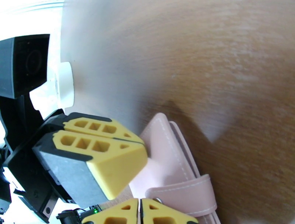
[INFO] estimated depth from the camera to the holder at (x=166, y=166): 92 millimetres.
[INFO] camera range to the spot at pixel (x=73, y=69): 293 millimetres.
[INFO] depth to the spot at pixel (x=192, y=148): 92 millimetres.
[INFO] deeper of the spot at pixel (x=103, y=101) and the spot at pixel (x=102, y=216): The spot at pixel (x=103, y=101).
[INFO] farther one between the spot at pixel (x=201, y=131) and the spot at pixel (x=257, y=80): The spot at pixel (x=201, y=131).
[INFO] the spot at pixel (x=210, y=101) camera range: 74 millimetres.
